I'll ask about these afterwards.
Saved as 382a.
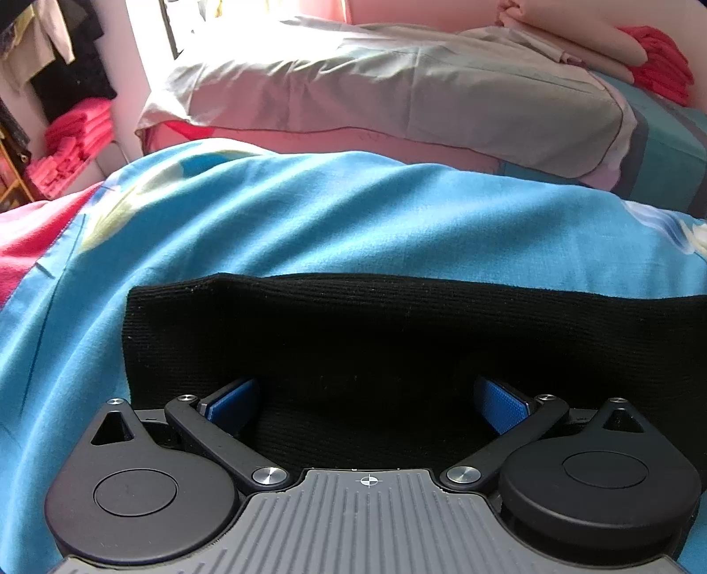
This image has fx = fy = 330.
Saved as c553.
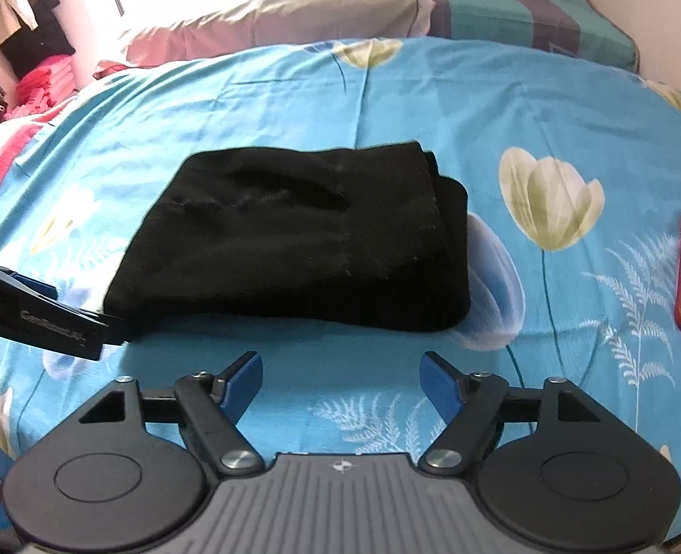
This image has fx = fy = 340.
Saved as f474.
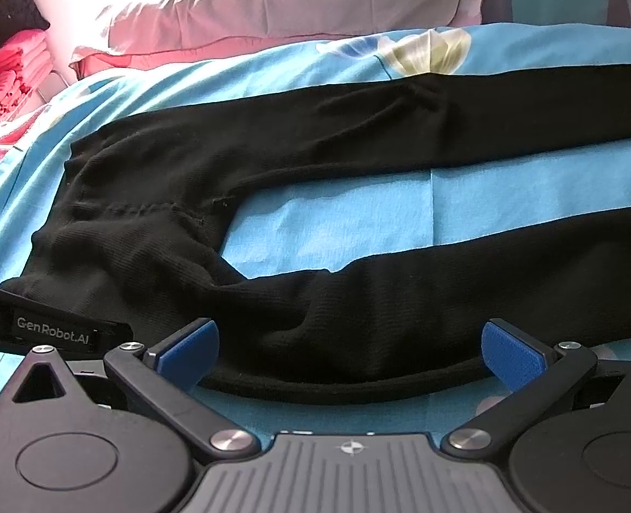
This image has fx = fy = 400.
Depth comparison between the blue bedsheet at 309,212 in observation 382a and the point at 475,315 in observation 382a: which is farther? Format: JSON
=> {"estimate": "blue bedsheet at 309,212 in observation 382a"}
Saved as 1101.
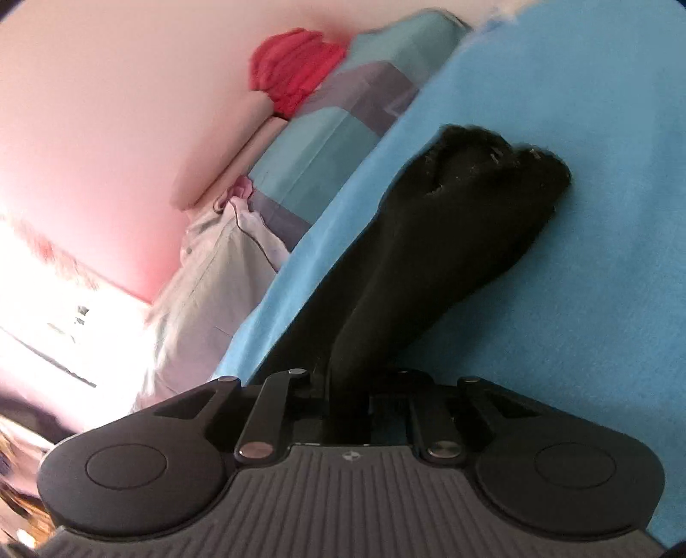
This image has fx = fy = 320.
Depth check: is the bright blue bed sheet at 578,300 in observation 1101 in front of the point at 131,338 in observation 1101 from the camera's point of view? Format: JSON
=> {"estimate": true}
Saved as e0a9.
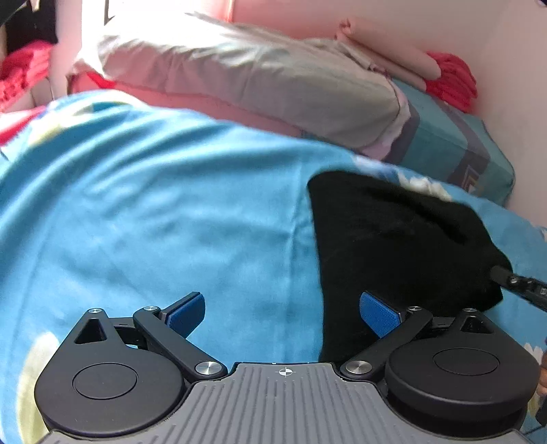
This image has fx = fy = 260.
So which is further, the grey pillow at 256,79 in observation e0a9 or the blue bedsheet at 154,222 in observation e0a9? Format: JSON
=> {"estimate": "grey pillow"}
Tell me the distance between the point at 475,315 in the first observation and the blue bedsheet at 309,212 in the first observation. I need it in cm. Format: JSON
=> {"estimate_cm": 12.6}
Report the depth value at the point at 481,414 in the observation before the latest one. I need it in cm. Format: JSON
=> {"estimate_cm": 6.8}
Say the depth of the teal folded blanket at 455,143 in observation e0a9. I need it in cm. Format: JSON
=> {"estimate_cm": 73.1}
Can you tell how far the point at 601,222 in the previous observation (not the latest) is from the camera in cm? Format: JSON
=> {"estimate_cm": 10.3}
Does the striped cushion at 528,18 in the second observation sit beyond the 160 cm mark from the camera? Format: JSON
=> {"estimate": false}
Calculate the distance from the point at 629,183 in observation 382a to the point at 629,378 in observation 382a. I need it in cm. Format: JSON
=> {"estimate_cm": 72.7}
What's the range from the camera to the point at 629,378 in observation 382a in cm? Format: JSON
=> {"estimate_cm": 11.1}
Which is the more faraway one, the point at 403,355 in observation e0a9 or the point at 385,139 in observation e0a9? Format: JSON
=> {"estimate": "point at 385,139 in observation e0a9"}
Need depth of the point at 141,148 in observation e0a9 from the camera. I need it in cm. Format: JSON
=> {"estimate_cm": 24.6}
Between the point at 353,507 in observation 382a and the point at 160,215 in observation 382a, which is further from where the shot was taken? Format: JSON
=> {"estimate": "point at 160,215 in observation 382a"}
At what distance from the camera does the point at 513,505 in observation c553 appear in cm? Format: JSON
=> {"estimate_cm": 4.1}
